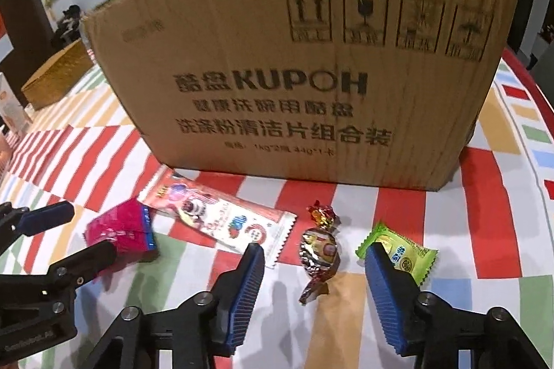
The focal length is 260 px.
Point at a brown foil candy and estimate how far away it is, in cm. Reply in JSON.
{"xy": [319, 252], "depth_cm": 14.3}
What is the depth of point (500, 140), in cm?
20.5
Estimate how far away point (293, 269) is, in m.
0.155
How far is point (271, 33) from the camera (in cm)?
9.7
